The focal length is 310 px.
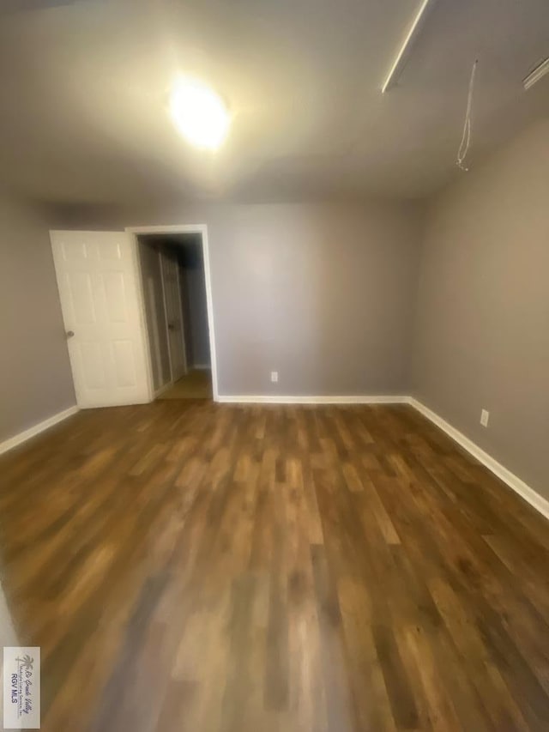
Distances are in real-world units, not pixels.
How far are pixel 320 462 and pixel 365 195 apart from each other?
2.82 metres

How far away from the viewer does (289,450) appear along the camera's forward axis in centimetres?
277

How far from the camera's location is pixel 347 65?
1.44 meters

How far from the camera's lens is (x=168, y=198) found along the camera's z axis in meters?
3.42

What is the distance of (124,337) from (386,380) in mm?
3376

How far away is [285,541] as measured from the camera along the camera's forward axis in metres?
1.76

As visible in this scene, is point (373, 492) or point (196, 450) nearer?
point (373, 492)

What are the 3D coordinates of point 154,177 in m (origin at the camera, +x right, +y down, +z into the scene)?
(-1.07, -1.68, 2.73)

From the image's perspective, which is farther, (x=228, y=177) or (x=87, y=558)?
(x=228, y=177)

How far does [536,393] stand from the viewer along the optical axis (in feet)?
6.69

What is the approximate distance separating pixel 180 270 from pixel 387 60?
505cm

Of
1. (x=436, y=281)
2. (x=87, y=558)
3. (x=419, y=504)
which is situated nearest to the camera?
(x=87, y=558)

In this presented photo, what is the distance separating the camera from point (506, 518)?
1921 mm

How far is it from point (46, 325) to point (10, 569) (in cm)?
270

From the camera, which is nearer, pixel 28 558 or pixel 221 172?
pixel 28 558

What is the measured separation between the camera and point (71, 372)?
3.85m

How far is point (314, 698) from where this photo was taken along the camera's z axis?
106 centimetres

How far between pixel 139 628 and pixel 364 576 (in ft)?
3.47

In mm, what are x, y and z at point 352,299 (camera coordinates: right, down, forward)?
(939, -809, 3707)

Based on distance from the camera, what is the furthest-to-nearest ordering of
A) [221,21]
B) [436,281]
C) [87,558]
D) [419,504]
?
[436,281], [419,504], [87,558], [221,21]

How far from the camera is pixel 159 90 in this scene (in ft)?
5.16

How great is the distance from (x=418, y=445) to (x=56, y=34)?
3427 mm

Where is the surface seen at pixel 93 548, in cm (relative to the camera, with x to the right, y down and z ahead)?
(-103, 104, 174)
